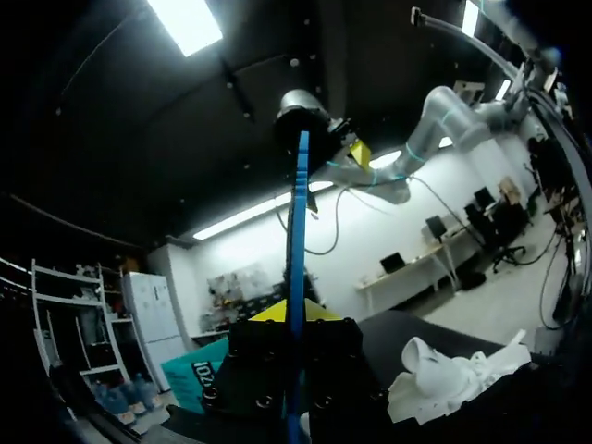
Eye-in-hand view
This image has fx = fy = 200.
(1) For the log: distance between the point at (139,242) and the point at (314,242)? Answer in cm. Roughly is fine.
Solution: Close to 342 cm.
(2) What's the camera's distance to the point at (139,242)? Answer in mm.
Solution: The point at (139,242) sits about 2934 mm away.
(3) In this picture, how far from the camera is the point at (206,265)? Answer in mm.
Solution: About 3562 mm.
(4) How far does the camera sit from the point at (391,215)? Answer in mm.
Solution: 3134 mm from the camera.
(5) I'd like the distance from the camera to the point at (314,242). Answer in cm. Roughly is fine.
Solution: 325 cm.
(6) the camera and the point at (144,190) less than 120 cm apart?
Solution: No
